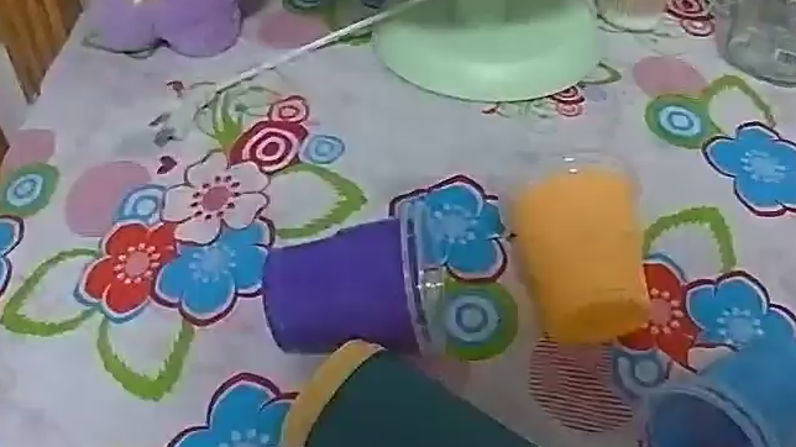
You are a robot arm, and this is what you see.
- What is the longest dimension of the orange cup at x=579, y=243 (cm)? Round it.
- Looks like 9 centimetres.
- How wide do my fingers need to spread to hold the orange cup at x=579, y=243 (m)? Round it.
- 0.06 metres
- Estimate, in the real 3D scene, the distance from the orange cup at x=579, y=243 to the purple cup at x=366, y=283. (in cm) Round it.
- 11 centimetres or so.
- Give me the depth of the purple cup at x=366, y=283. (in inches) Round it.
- I'd say 13 inches.
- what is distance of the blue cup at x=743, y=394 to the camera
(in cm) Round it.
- That's 30 centimetres.
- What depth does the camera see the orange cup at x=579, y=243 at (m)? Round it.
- Roughly 0.37 metres from the viewpoint.
